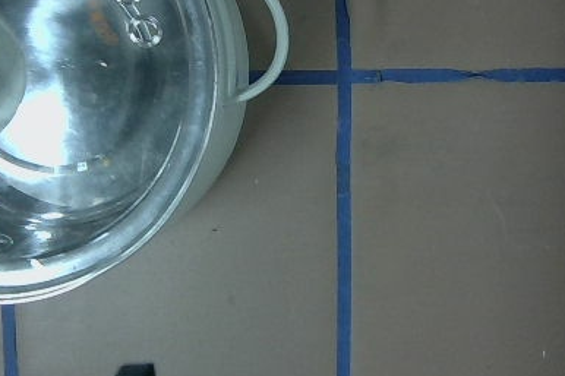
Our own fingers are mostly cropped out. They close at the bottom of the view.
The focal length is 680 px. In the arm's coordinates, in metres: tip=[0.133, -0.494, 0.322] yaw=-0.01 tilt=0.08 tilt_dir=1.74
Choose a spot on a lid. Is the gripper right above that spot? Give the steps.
Lid: at (92, 136)
Going straight down, the gripper lands at: (334, 197)
Gap right in the image ≈ -0.148 m
Gap up in the image ≈ 0.050 m
Image right, in the arm's axes = (cos(yaw), sin(yaw)) = (cos(-0.01), sin(-0.01)) = (1.000, -0.010)
Image up, in the arm's axes = (-sin(yaw), cos(yaw)) = (0.010, 1.000)
Move = gap right × image right + gap up × image up = -0.148 × (1.000, -0.010) + 0.050 × (0.010, 1.000) = (-0.147, 0.051) m
New position = tip + move = (0.133, -0.494) + (-0.147, 0.051) = (-0.014, -0.443) m
Distance to move = √((-0.147)² + 0.051²) = 0.156 m
Lined up (within 0.02 m)? 0.156 ≥ 0.02, so no
